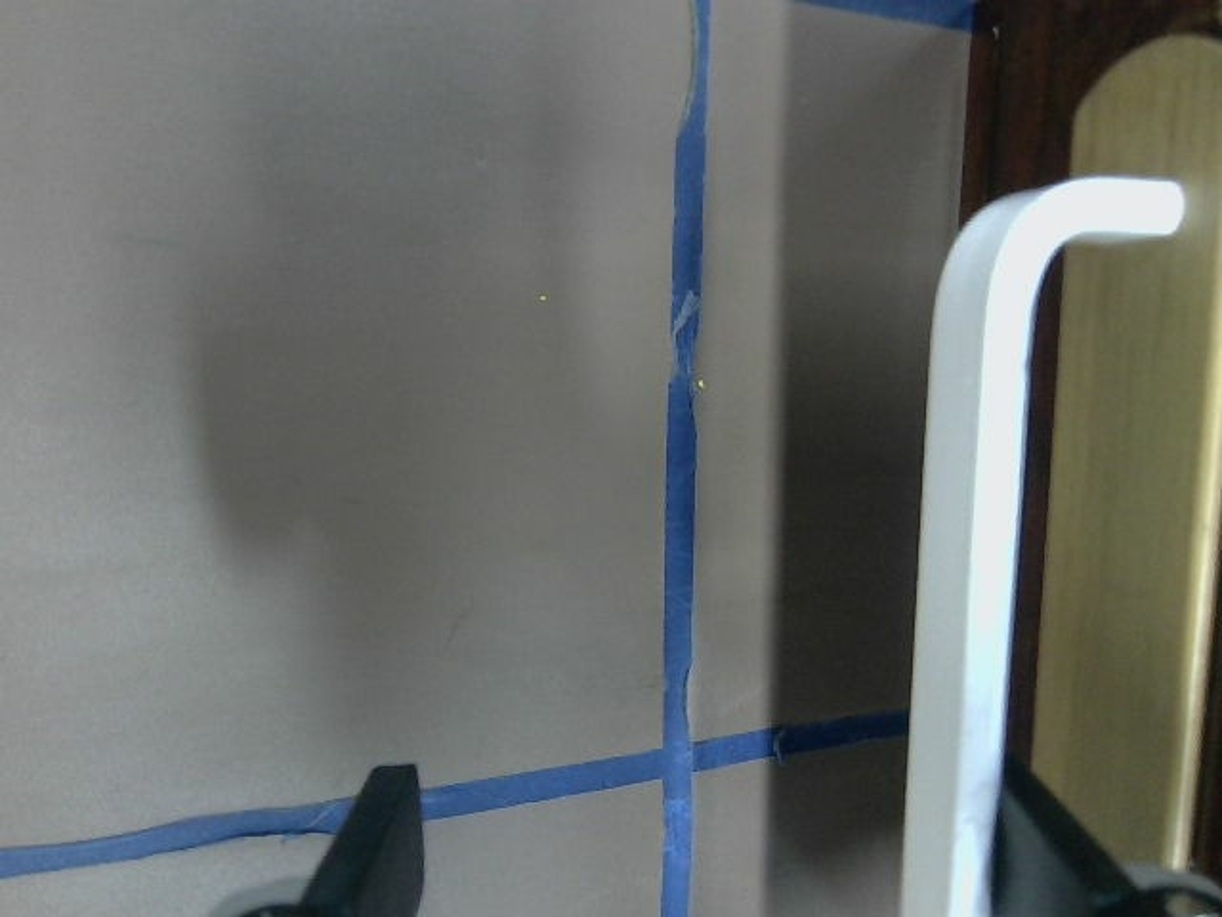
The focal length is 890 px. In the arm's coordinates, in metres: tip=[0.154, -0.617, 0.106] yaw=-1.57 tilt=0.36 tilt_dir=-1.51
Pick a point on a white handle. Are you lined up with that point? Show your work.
White handle: at (974, 535)
Spot straight below the gripper: (528, 622)
Gap right in the image ≈ 0.035 m
Gap up in the image ≈ 0.048 m
Image right, in the arm's axes = (cos(yaw), sin(yaw)) = (cos(-1.57), sin(-1.57)) = (0.001, -1.000)
Image up, in the arm's axes = (-sin(yaw), cos(yaw)) = (1.000, 0.001)
Move = gap right · image right + gap up · image up = 0.035 · (0.001, -1.000) + 0.048 · (1.000, 0.001) = (0.048, -0.035) m
New position = tip + move = (0.154, -0.617) + (0.048, -0.035) = (0.202, -0.652) m
Distance to move = √(0.048² + (-0.035)²) = 0.059 m
Lined up (within 0.02 m)? 0.059 ≥ 0.02, so no
